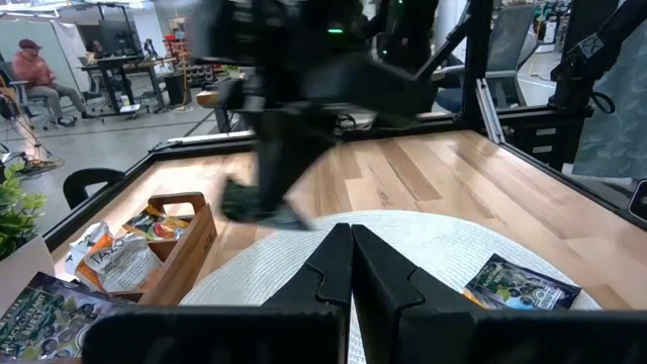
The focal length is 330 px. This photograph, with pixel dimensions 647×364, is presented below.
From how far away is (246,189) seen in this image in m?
0.241

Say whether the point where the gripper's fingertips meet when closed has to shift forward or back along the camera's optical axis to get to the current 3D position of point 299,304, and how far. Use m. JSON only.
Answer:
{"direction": "back", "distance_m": 0.053}

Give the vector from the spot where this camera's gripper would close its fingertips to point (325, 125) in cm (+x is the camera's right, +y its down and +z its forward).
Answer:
(-1.1, -6.0, 11.5)

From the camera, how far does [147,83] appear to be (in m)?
4.297

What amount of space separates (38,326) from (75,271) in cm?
5.7

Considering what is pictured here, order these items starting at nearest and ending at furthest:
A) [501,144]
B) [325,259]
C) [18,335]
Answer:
[325,259] < [18,335] < [501,144]

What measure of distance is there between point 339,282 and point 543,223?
41.3 cm

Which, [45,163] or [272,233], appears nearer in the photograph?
[272,233]

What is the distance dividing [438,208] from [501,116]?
468 mm

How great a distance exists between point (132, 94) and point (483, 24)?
15.393 ft

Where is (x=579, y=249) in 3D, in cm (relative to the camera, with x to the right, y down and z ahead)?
(26.7, 6.7, 34.0)

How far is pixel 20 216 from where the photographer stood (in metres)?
0.323

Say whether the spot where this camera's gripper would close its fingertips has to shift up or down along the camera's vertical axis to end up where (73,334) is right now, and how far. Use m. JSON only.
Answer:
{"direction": "down", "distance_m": 0.085}

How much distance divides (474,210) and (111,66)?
484.4 centimetres

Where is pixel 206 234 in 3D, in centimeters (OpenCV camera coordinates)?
(-14.9, 6.0, 40.7)

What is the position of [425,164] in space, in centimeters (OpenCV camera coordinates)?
(18.0, -3.9, 59.4)

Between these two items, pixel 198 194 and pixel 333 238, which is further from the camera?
pixel 198 194

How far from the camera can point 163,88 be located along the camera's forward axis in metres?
4.230

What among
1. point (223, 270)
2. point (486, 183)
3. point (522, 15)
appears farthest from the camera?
point (522, 15)

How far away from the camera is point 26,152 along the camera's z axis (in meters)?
3.334

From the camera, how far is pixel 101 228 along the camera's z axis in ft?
1.077

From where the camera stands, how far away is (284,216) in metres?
0.234

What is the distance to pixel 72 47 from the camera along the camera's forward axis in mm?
3895

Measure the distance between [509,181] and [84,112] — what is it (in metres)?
5.030

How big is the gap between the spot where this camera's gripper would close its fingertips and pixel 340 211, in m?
0.352

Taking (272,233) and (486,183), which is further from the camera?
(486,183)

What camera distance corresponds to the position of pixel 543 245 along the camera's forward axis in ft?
1.151
